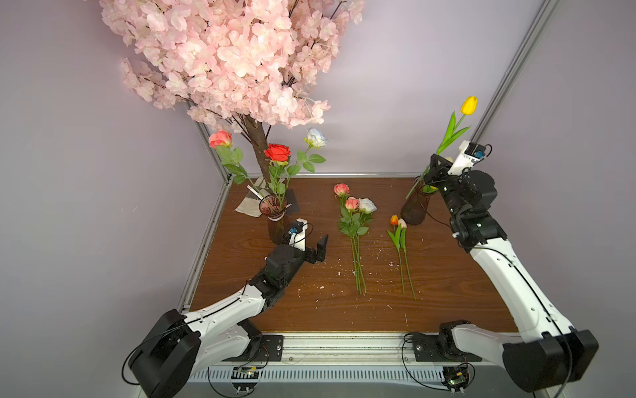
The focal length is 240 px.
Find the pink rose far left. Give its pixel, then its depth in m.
(344, 226), 1.025 m
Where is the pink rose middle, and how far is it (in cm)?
(351, 204), 105.5 cm
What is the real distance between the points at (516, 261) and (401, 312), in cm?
46.0
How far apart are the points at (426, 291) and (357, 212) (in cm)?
40.4
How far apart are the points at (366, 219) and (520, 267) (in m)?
0.627
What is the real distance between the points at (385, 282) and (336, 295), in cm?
18.9
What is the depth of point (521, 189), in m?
0.674
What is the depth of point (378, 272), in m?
0.907
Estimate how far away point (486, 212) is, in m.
0.549
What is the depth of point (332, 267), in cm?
92.5
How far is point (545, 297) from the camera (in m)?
0.423
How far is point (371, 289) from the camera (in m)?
0.864
